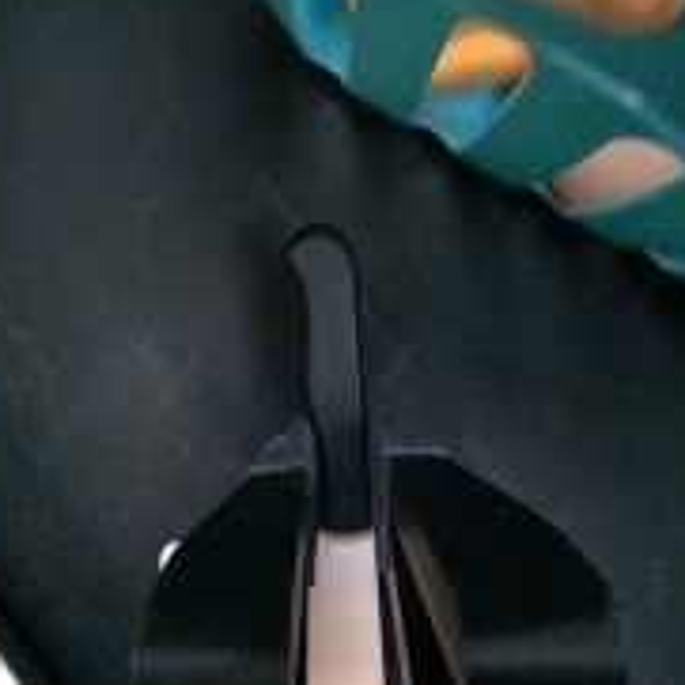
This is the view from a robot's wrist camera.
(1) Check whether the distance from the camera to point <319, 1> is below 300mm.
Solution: yes
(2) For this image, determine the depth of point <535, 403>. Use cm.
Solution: 17.7
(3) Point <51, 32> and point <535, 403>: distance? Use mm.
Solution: 161
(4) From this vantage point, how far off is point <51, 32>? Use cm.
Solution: 16.9
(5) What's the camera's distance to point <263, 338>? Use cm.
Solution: 16.8
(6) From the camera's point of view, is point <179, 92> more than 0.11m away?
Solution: yes
